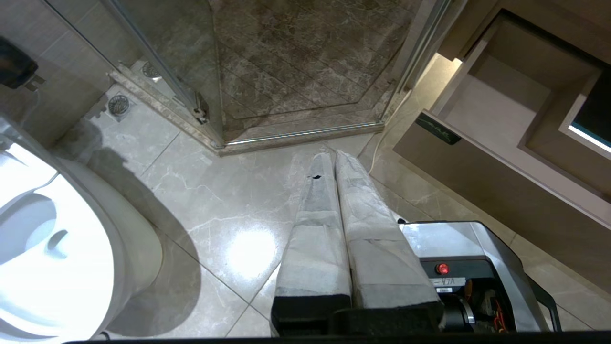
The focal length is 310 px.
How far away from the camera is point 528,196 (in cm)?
67.6

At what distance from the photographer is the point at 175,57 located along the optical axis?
719 millimetres

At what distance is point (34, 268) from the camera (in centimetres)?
83.3

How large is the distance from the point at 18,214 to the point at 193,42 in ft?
2.047

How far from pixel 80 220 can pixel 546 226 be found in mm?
1081

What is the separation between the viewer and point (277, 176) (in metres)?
1.121

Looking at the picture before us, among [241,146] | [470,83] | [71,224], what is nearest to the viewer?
[71,224]

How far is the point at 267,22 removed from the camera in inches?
50.05

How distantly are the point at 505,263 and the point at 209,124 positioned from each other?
896 millimetres

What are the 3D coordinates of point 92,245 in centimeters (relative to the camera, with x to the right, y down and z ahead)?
(-46.8, 14.7, 67.9)

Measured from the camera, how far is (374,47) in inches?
48.38

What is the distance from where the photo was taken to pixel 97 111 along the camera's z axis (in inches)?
47.14

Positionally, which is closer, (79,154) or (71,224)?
(71,224)

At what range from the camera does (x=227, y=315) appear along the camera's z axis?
3.305 feet

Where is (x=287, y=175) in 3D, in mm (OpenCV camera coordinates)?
(-67, -10, 1122)

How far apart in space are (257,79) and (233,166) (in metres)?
0.358

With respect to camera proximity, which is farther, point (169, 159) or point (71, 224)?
point (169, 159)

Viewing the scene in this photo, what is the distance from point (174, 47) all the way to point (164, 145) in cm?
52.1

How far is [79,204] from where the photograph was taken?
70.2cm

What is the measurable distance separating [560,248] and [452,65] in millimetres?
726

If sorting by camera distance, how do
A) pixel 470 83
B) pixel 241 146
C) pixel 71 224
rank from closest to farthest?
pixel 71 224, pixel 470 83, pixel 241 146

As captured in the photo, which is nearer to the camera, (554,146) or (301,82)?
(554,146)

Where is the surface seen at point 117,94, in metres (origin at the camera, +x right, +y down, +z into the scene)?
(-0.740, -0.332, 1.215)
